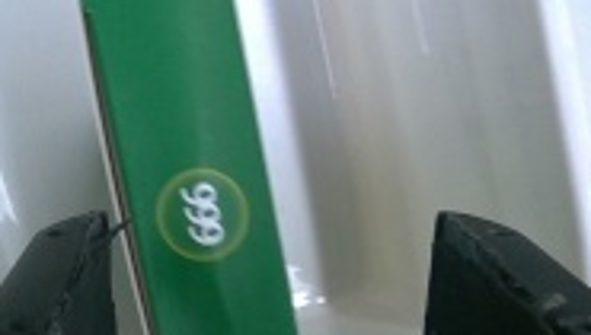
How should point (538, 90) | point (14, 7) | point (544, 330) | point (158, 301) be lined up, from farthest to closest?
point (14, 7) → point (538, 90) → point (158, 301) → point (544, 330)

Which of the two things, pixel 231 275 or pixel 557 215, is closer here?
pixel 231 275

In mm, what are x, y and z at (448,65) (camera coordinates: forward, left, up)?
(203, -42, 28)

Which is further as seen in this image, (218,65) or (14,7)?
(14,7)

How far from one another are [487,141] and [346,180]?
91 millimetres

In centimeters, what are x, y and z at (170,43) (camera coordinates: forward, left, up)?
(12.4, 2.2, 2.2)

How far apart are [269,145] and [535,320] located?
200 mm

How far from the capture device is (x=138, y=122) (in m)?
0.121

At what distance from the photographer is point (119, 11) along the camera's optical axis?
12.3 centimetres

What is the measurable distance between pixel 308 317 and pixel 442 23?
0.122 metres

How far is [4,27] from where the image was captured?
0.829 ft

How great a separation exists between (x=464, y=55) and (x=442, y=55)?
14 millimetres

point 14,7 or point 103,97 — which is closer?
point 103,97

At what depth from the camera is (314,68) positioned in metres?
0.276

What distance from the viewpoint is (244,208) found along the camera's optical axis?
4.89 inches

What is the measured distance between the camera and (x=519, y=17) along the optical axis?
0.551 ft

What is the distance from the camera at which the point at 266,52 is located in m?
0.274

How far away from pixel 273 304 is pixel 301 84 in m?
0.161

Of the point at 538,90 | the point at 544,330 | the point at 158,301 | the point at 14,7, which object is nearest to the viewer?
the point at 544,330

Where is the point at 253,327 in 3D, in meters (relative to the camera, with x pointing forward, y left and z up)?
(0.123, 0.008, -0.029)

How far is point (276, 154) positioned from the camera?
27.3cm

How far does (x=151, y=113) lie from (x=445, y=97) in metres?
0.110

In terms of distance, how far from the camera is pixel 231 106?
12.5 centimetres
